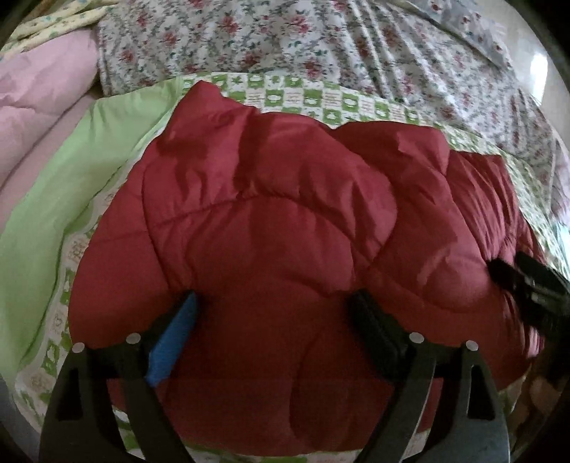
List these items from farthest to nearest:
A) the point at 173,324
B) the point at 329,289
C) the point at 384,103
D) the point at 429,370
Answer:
1. the point at 384,103
2. the point at 329,289
3. the point at 173,324
4. the point at 429,370

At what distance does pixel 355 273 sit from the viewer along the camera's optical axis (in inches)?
4.64

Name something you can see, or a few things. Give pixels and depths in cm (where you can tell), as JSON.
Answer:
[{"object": "red quilted jacket", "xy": [271, 221]}, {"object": "green checked sheet", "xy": [321, 96], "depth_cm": 34.9}]

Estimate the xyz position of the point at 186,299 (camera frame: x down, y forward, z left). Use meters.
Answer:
(0.032, 0.097, 0.044)

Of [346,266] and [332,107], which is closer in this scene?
[346,266]

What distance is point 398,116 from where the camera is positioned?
344mm

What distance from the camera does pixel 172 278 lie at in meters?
0.115

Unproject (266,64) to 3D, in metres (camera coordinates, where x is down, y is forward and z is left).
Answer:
(-0.356, 0.362, 0.020)

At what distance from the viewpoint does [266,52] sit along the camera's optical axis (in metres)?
0.339

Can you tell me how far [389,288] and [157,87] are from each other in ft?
1.853

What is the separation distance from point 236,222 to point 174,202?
4.4 cm

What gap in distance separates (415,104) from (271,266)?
0.532m

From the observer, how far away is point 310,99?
1.149 ft

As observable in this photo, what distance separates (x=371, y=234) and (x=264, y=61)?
0.439 meters

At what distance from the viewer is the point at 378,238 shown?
12.1 centimetres

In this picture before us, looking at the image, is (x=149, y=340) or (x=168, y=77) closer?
(x=149, y=340)

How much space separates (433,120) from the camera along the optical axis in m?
0.347

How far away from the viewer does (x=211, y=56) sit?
348 mm
